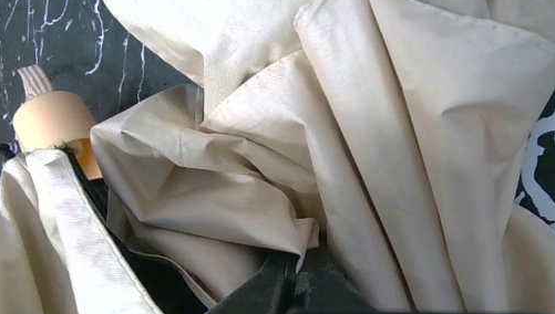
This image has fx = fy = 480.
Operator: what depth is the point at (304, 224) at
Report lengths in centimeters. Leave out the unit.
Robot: 12.7
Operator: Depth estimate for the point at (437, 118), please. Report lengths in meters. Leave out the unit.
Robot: 0.101
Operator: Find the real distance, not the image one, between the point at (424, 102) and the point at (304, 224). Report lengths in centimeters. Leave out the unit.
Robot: 4.6
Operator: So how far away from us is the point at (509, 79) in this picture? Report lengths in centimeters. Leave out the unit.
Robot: 9.7
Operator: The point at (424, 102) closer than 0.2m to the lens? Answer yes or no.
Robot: Yes
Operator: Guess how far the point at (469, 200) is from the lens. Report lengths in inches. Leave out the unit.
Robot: 4.0
